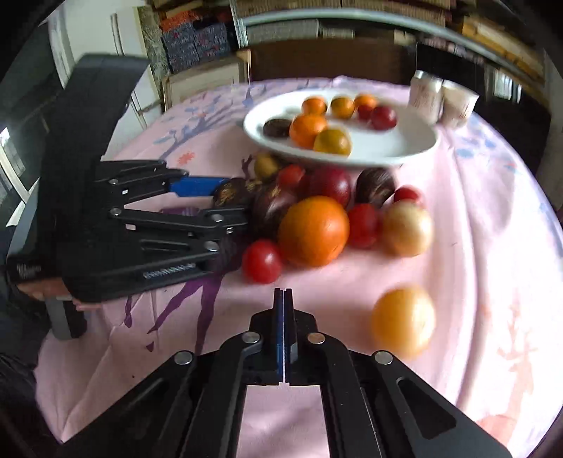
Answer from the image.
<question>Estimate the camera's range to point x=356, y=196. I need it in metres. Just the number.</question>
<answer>0.164</answer>
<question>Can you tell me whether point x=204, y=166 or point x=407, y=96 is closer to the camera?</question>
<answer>point x=204, y=166</answer>
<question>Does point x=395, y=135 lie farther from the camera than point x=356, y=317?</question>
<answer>Yes</answer>
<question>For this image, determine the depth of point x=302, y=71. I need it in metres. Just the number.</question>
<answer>0.870</answer>
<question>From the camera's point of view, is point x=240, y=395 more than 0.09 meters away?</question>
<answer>No</answer>
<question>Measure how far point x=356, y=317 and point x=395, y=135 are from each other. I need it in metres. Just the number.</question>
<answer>0.252</answer>
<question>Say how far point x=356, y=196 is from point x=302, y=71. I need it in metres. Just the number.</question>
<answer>1.094</answer>
